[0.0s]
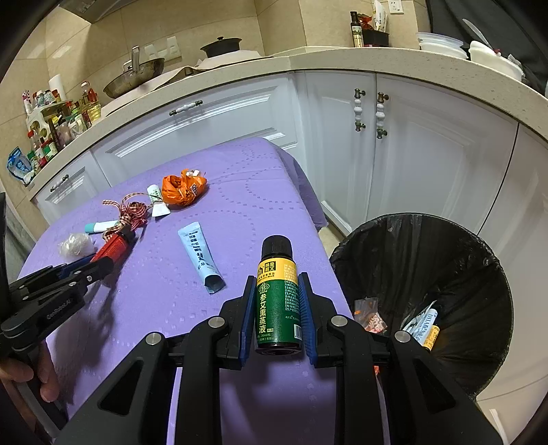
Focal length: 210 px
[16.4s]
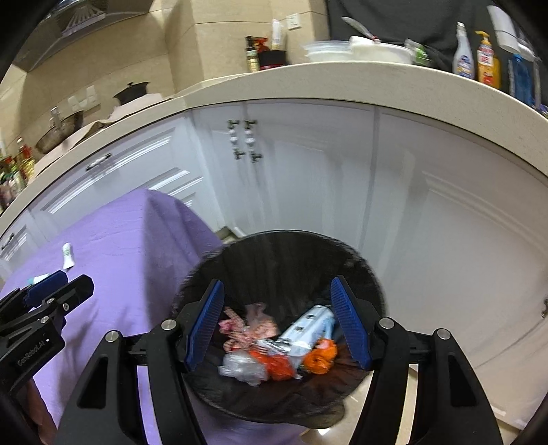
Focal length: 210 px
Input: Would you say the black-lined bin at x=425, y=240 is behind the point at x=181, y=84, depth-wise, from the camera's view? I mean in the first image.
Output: nope
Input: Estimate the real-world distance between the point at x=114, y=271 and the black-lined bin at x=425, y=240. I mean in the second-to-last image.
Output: approximately 42.4 cm
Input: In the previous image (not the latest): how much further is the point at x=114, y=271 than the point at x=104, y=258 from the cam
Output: approximately 2.8 cm
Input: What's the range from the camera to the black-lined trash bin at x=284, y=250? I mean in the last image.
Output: approximately 34.3 cm
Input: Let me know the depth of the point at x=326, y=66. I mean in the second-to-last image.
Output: approximately 46.1 cm
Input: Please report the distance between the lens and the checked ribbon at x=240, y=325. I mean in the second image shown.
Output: approximately 34.0 cm
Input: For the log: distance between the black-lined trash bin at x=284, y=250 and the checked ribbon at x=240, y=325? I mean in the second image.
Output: approximately 15.6 cm
